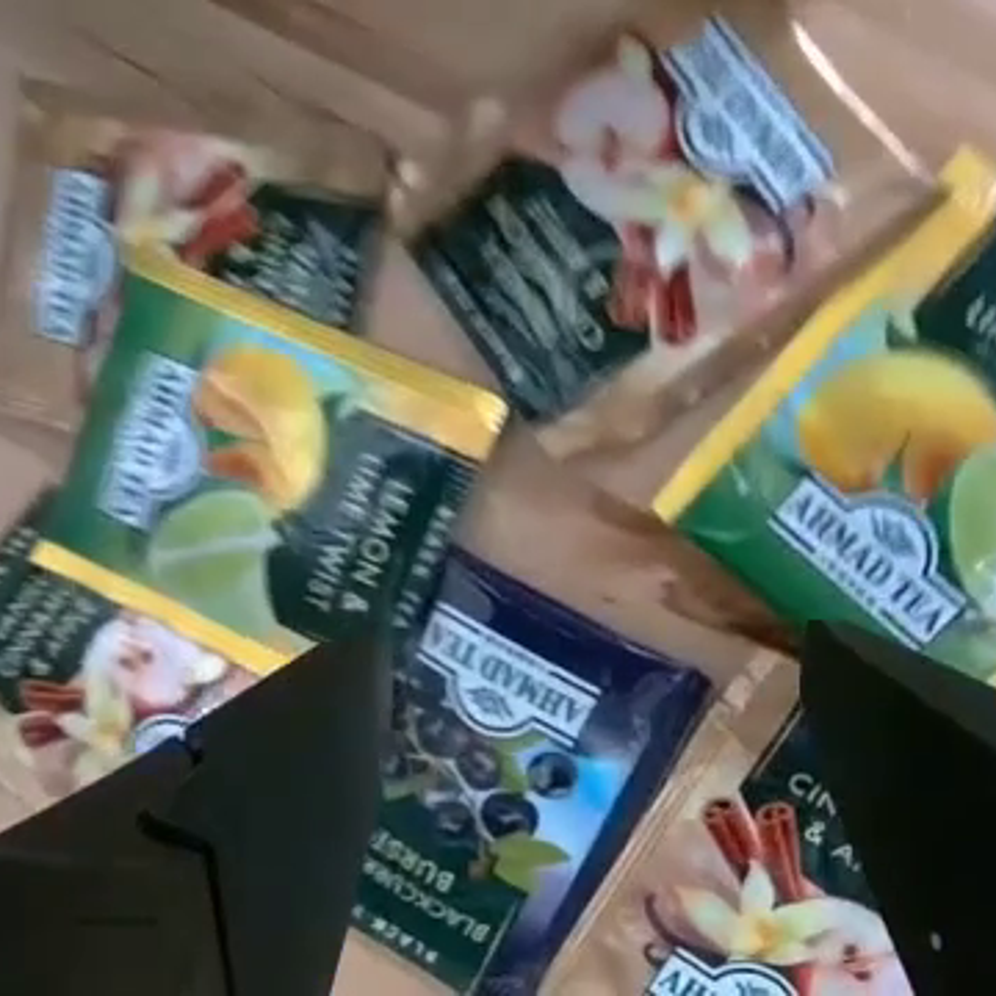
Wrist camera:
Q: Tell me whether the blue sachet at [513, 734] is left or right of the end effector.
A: Left.
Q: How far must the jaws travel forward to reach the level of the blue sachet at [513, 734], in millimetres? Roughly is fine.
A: Around 39 mm.
